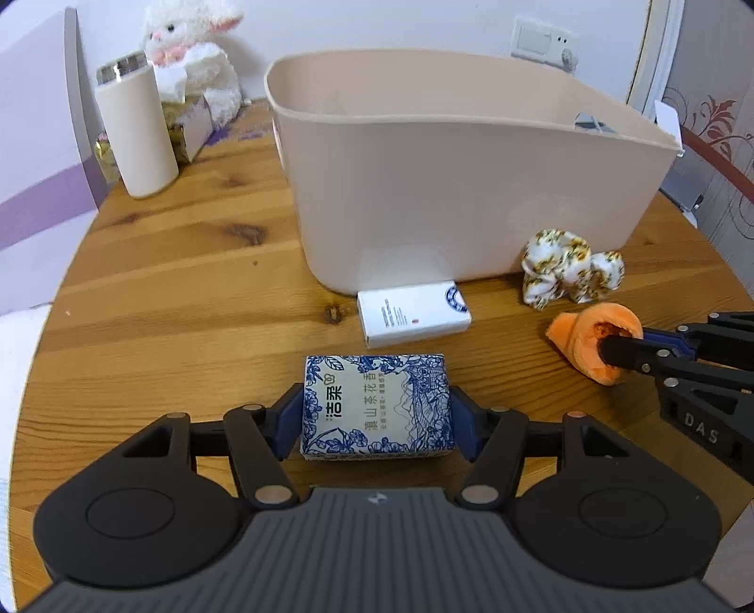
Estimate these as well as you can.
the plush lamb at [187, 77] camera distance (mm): 324
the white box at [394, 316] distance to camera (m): 0.191
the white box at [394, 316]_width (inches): 1.2
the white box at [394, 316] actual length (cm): 6.0
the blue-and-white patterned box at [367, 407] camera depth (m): 0.136
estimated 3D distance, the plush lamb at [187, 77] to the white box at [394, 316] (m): 0.409
